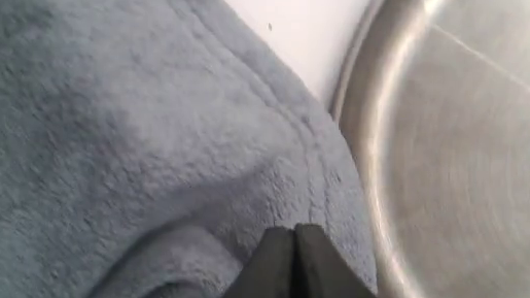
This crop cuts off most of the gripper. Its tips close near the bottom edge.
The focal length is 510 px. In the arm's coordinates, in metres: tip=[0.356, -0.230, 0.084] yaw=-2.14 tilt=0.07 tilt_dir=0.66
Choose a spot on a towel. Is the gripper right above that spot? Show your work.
Towel: pixel (116, 110)
Spot straight below the gripper: (304, 191)
Offset right in the picture ≈ -0.050 m
Offset up in the picture ≈ 0.033 m
Picture right, in the arm's axes = (cos(yaw), sin(yaw)) = (cos(-2.14), sin(-2.14)) = (-0.539, -0.842)
Picture up, in the arm's axes = (-sin(yaw), cos(yaw)) = (0.842, -0.539)
Move = offset right × picture right + offset up × picture up = -0.050 × (-0.539, -0.842) + 0.033 × (0.842, -0.539) = (0.055, 0.024) m
New position = tip + move = (0.356, -0.230) + (0.055, 0.024) = (0.411, -0.206) m
Length of the move = √(0.055² + 0.024²) = 0.060 m
Lined up (within 0.02 m)? 0.060 ≥ 0.02, so no
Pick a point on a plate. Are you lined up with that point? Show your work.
Plate: pixel (477, 160)
Spot straight below the gripper: (304, 191)
Offset right in the picture ≈ 0.071 m
Offset up in the picture ≈ -0.005 m, after correcting for the viewing angle (in raw pixels, the point is above the landing spot)
Picture right, in the arm's axes = (cos(yaw), sin(yaw)) = (cos(-2.14), sin(-2.14)) = (-0.539, -0.842)
Picture up, in the arm's axes = (-sin(yaw), cos(yaw)) = (0.842, -0.539)
Move = offset right × picture right + offset up × picture up = 0.071 × (-0.539, -0.842) + (-0.005) × (0.842, -0.539) = (-0.042, -0.057) m
New position = tip + move = (0.356, -0.230) + (-0.042, -0.057) = (0.314, -0.287) m
Length of the move = √((-0.042)² + (-0.057)²) = 0.071 m
Lined up (within 0.02 m)? 0.071 ≥ 0.02, so no
